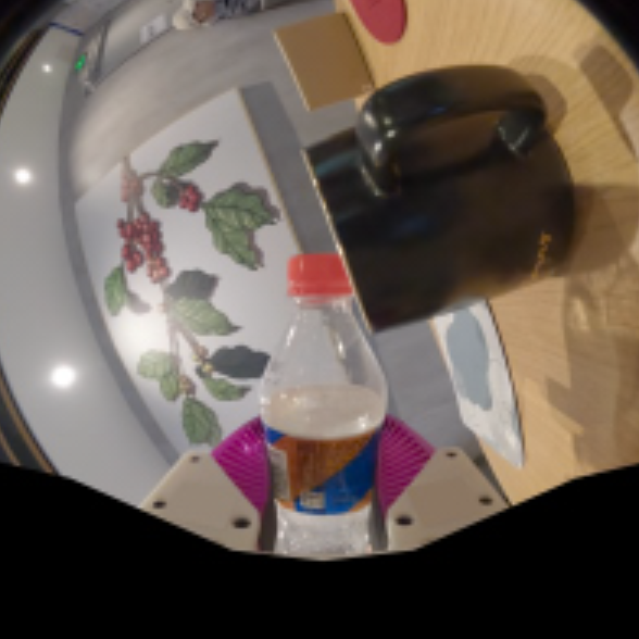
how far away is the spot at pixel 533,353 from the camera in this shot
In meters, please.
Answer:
0.151
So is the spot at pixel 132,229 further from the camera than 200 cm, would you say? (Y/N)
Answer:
N
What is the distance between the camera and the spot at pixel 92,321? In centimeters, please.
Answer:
136.9
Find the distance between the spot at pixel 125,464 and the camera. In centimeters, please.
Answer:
128.7
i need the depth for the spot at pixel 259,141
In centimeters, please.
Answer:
104.1
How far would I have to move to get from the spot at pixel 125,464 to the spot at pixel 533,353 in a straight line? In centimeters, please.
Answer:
199.4
